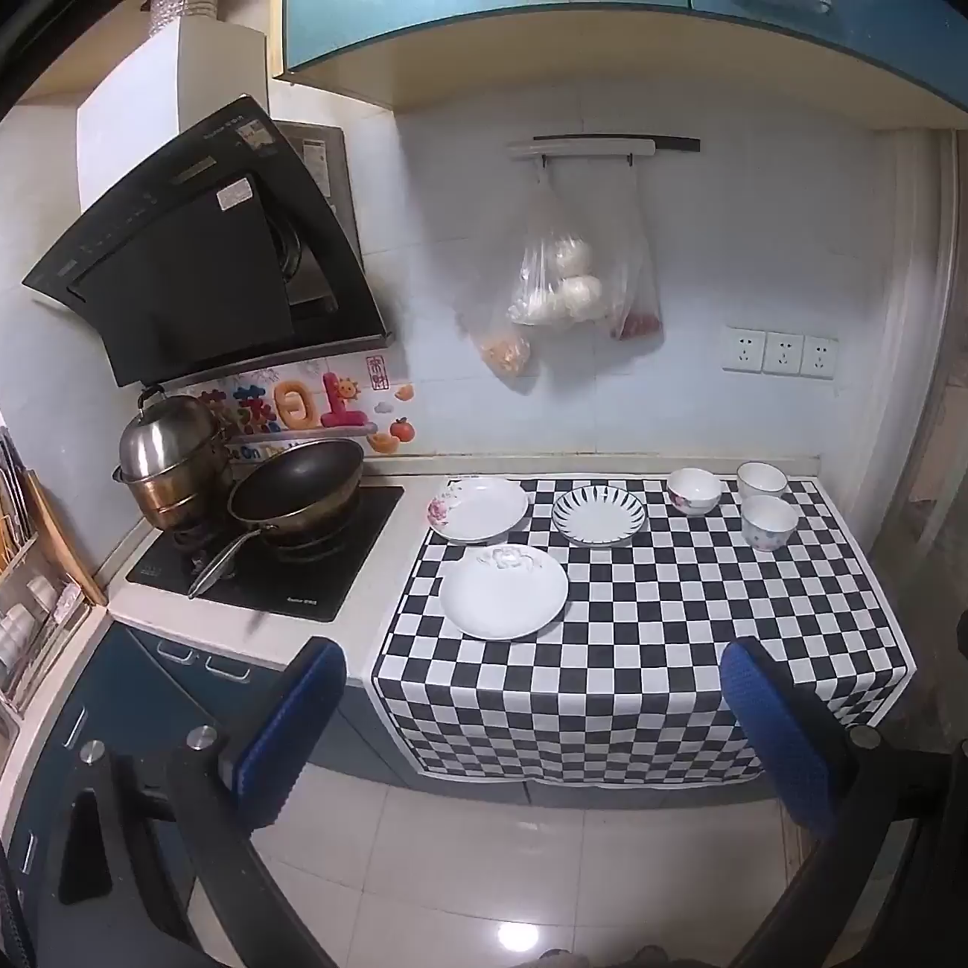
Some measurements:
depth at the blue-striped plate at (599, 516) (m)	0.895
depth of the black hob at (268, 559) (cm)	83.0
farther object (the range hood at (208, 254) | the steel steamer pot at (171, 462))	steel steamer pot
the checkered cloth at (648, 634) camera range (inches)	26.1
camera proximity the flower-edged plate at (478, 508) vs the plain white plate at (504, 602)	plain white plate
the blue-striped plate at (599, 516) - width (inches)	7.4
